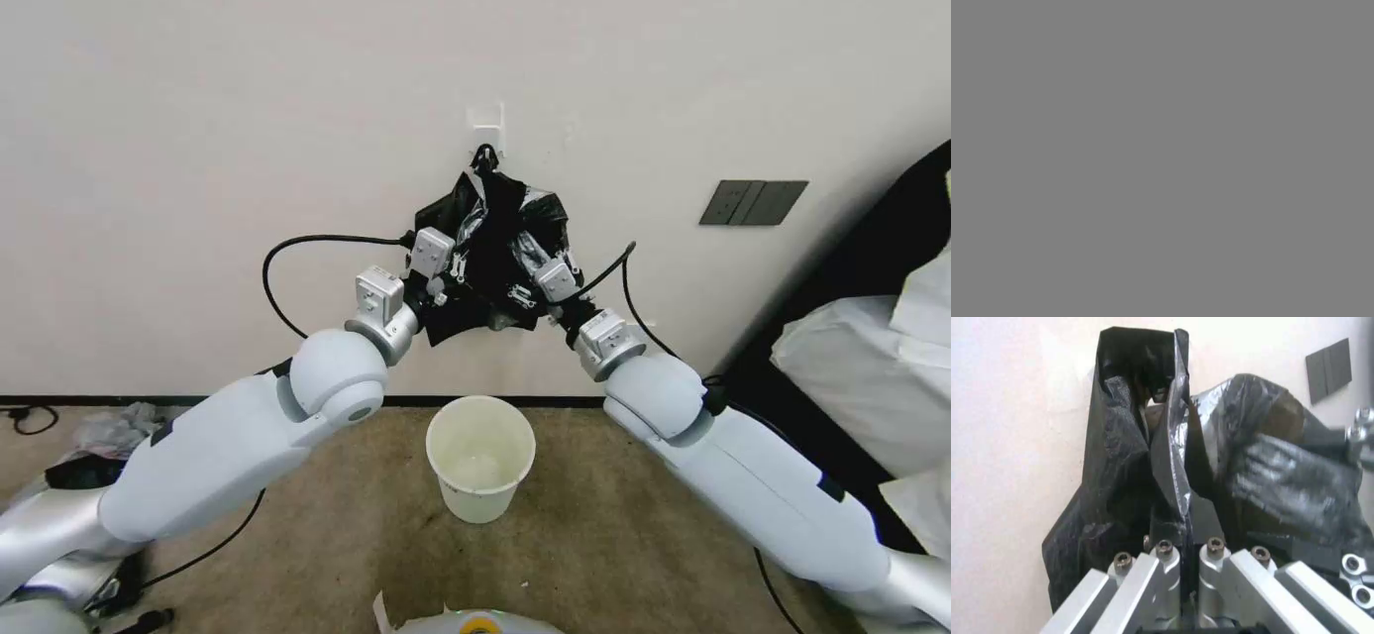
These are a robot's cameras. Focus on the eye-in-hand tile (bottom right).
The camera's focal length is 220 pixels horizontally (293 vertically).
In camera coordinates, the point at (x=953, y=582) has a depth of 254 millimeters.
